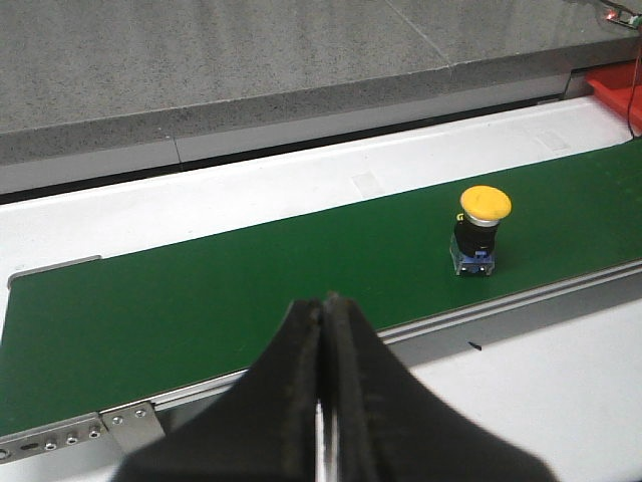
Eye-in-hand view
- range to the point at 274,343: 9.5 centimetres
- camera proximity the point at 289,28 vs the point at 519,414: the point at 519,414
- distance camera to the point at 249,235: 46.8 centimetres
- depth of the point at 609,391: 42.0 centimetres
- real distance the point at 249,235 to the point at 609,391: 34.2 centimetres
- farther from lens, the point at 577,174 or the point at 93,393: the point at 577,174
